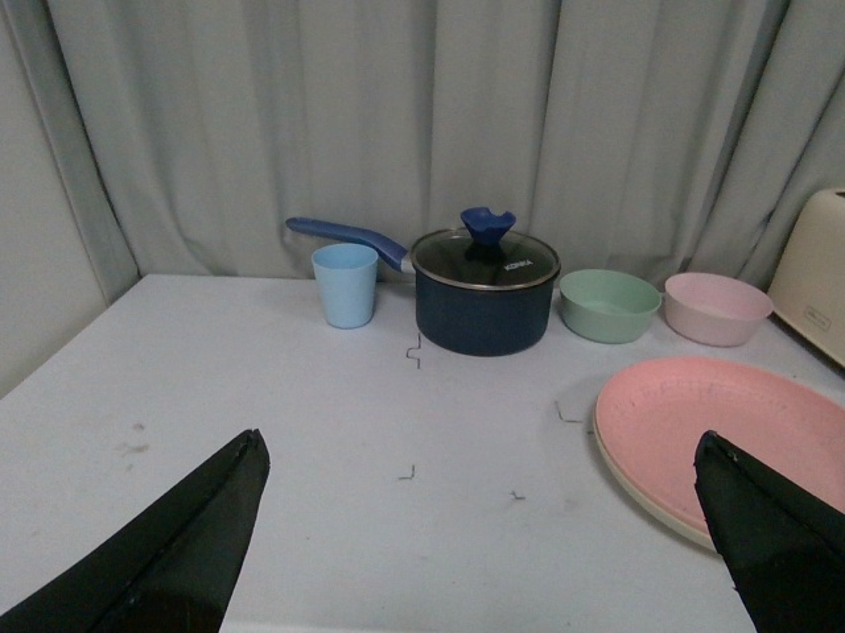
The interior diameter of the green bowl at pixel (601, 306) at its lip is 11.3 centimetres.
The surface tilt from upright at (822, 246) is 2°.
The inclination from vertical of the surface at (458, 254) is 84°.
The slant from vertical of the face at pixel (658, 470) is 84°.
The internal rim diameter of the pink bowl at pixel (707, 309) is 11.3 centimetres.
